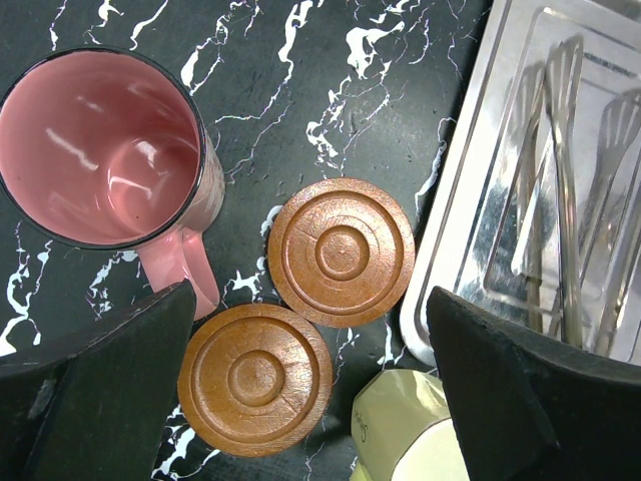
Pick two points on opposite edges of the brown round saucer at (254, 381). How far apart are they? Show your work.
Physical span ≈ 10.7 cm
Edges: (235, 454), (276, 306)
Apparent span = √((276 − 235)² + (454 − 306)²) = 154 px
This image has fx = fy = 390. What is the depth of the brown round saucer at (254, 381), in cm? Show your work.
Distance from the camera = focal length × physical span / apparent span = 390 × 10.7 / 154 = 27.1 cm
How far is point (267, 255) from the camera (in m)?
0.279
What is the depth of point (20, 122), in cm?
16.5
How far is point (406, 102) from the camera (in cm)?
30.6
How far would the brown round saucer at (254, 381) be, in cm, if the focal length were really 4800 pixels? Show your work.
Distance from the camera = focal length × physical span / apparent span = 4800 × 10.7 / 154 = 333.5 cm
